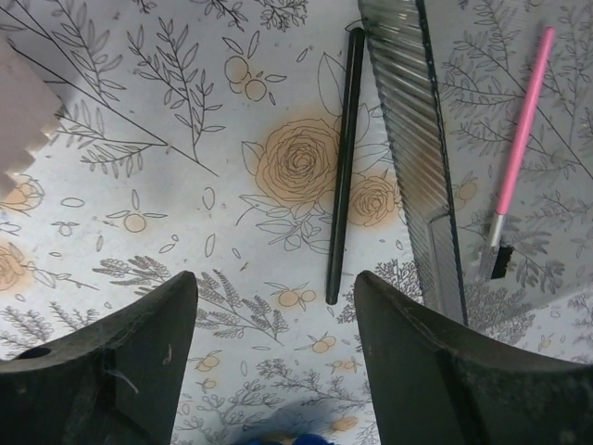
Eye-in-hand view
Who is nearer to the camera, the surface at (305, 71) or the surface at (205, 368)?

the surface at (305, 71)

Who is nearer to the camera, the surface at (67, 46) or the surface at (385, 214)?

the surface at (67, 46)

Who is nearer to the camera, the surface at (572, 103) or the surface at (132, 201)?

the surface at (132, 201)

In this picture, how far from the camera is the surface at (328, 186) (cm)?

roughly 18.4 cm

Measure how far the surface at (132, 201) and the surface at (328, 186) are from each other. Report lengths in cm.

roughly 8.6 cm

